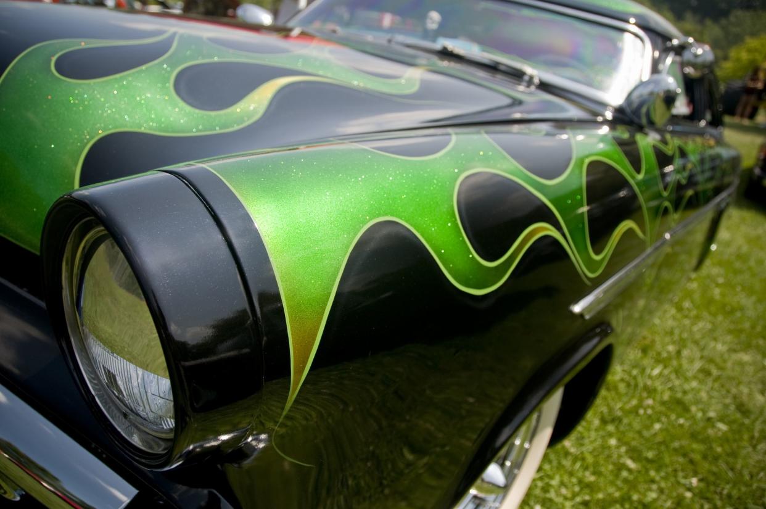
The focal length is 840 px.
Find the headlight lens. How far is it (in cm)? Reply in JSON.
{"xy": [116, 339], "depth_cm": 67.0}
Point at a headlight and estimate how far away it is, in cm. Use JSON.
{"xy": [162, 312], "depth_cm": 60.3}
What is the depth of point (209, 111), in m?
0.864
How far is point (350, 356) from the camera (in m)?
0.683
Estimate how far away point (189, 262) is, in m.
0.614
